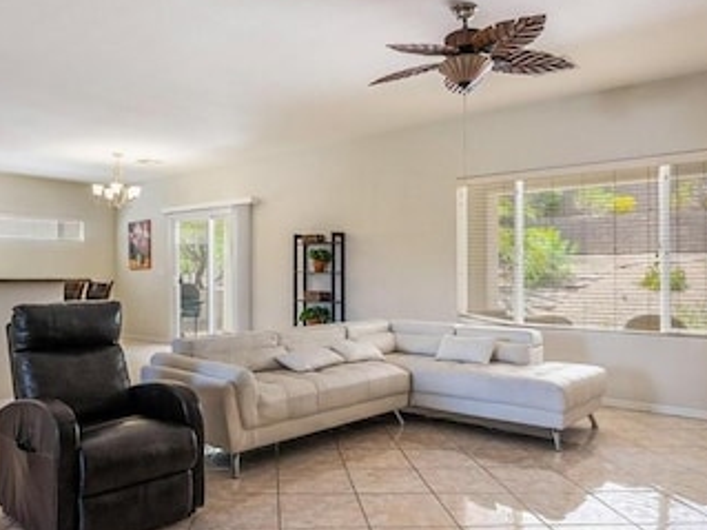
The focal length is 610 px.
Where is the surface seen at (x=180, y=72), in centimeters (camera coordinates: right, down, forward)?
(-134, -148, 452)

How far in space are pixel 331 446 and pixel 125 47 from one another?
3.08 meters

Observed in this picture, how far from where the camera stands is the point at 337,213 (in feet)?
23.9

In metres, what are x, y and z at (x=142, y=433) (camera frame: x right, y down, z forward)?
(-0.97, 0.77, 2.68)

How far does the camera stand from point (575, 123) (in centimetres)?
570

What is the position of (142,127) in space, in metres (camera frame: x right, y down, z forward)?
(-2.22, -1.44, 6.12)

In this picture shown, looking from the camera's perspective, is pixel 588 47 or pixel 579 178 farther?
pixel 579 178

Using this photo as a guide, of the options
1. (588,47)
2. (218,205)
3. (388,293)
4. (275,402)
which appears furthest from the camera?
(218,205)

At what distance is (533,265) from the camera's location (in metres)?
6.00

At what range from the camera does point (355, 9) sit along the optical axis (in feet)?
11.8

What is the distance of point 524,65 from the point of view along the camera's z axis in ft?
11.9

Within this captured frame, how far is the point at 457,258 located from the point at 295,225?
7.57ft

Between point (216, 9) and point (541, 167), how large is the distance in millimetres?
3489

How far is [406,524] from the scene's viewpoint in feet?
9.62

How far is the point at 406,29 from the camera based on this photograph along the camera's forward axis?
3.95m

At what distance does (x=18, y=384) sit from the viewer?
288 cm

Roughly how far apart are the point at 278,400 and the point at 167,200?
21.1 ft

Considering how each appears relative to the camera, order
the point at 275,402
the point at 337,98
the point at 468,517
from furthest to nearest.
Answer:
1. the point at 337,98
2. the point at 275,402
3. the point at 468,517

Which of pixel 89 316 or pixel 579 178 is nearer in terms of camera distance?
pixel 89 316

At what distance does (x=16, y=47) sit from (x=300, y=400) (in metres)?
3.07

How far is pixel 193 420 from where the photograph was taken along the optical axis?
2.91 meters

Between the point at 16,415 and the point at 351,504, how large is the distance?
5.59ft

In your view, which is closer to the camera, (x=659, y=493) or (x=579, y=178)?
(x=659, y=493)
